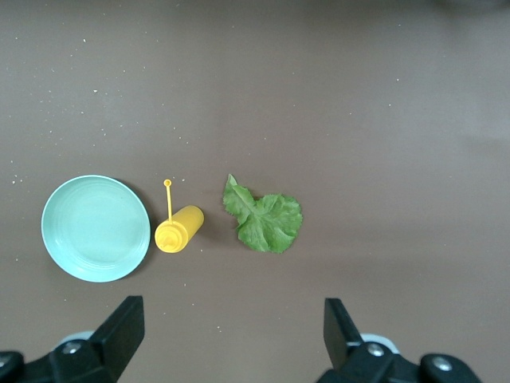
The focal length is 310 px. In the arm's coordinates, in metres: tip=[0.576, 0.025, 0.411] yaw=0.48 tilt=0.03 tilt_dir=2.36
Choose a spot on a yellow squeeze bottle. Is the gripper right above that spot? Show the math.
Yellow squeeze bottle: at (174, 231)
Spot straight below the gripper: (251, 207)
Gap right in the image ≈ -0.104 m
Gap up in the image ≈ -0.014 m
Image right, in the arm's axes = (cos(yaw), sin(yaw)) = (cos(0.48), sin(0.48)) = (0.887, 0.462)
Image up, in the arm's axes = (-sin(yaw), cos(yaw)) = (-0.462, 0.887)
Move = gap right · image right + gap up · image up = -0.104 · (0.887, 0.462) + (-0.014) · (-0.462, 0.887) = (-0.086, -0.060) m
Goal = tip + move = (0.576, 0.025) + (-0.086, -0.060) = (0.490, -0.035) m
Length of the move = √((-0.086)² + (-0.060)²) = 0.105 m
Lined up (within 0.02 m)? 0.105 ≥ 0.02, so no
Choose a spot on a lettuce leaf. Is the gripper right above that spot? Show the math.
Lettuce leaf: at (269, 219)
Spot straight below the gripper: (251, 207)
Gap right in the image ≈ 0.034 m
Gap up in the image ≈ -0.024 m
Image right, in the arm's axes = (cos(yaw), sin(yaw)) = (cos(0.48), sin(0.48)) = (0.887, 0.462)
Image up, in the arm's axes = (-sin(yaw), cos(yaw)) = (-0.462, 0.887)
Move = gap right · image right + gap up · image up = 0.034 · (0.887, 0.462) + (-0.024) · (-0.462, 0.887) = (0.041, -0.006) m
Goal = tip + move = (0.576, 0.025) + (0.041, -0.006) = (0.617, 0.019) m
Length of the move = √(0.041² + (-0.006)²) = 0.041 m
Lined up (within 0.02 m)? 0.041 ≥ 0.02, so no
